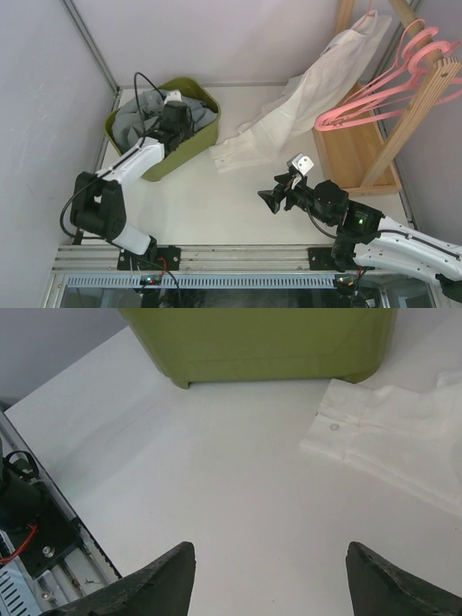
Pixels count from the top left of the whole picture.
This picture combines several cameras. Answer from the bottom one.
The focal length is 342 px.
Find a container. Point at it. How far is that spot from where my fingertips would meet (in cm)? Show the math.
Where the fingertips would meet: pixel (270, 547), depth ≈ 14.9 cm
Container: pixel (263, 339), depth ≈ 38.6 cm
Ahead = object depth − fingertip depth = 38.6 − 14.9 = 23.7 cm
Right of the fingertips ≈ -1.1 cm
Down from the fingertips ≈ -21.0 cm
Total distance = √(ahead² + right² + down²) = √(23.7² + (-1.1)² + (-21.0)²) = 31.7 cm
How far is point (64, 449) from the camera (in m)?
0.516
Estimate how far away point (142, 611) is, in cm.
8.8
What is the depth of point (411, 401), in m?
0.437
